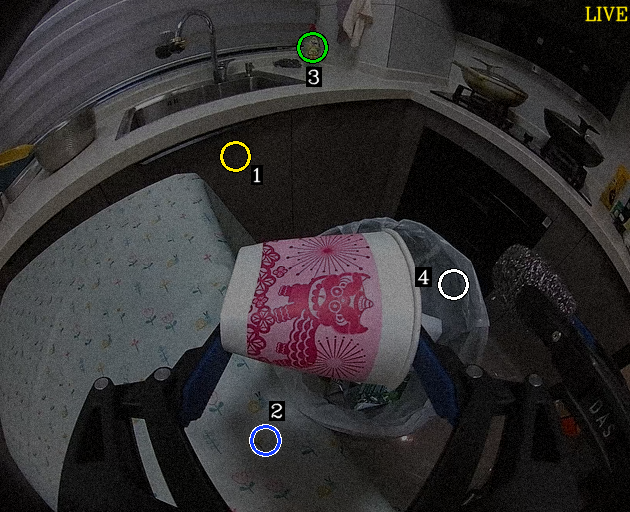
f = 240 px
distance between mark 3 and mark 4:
107.6 cm
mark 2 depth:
15.6 cm
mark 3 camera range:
76.6 cm
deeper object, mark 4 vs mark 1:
mark 1
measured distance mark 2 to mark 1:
58.7 cm
